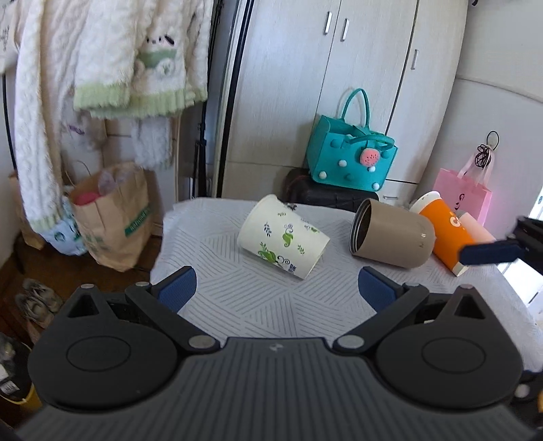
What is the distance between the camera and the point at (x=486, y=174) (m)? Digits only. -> 0.754
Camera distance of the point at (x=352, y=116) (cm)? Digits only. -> 91.9
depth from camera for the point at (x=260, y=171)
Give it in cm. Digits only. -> 99.1
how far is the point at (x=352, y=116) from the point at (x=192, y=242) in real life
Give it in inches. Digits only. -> 34.0
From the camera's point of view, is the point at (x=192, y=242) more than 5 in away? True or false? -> true
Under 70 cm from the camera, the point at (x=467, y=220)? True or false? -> true
